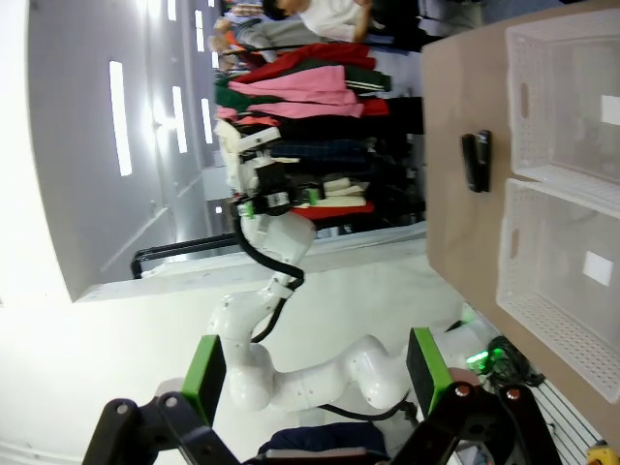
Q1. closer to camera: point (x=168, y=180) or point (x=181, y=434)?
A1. point (x=181, y=434)

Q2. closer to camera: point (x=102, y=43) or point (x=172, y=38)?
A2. point (x=102, y=43)

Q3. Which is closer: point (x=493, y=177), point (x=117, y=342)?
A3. point (x=493, y=177)

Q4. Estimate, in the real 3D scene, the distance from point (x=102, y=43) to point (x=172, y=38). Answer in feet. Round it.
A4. 7ft

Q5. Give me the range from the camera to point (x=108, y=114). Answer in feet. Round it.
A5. 8ft

